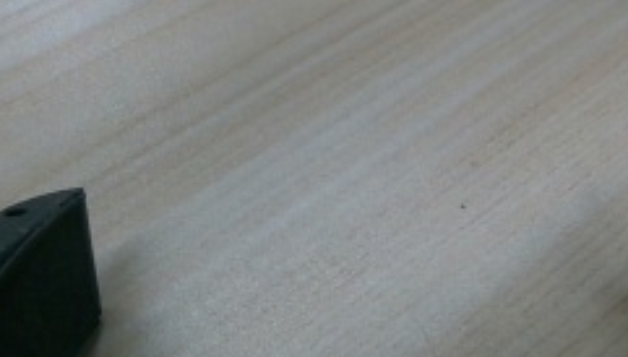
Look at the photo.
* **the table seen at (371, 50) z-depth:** 14.9 cm
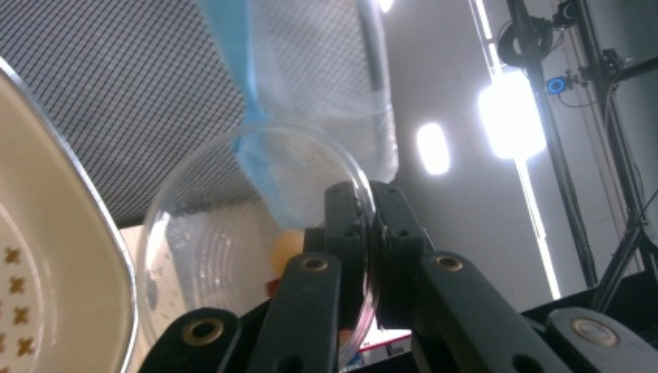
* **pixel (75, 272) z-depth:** 13.7 cm
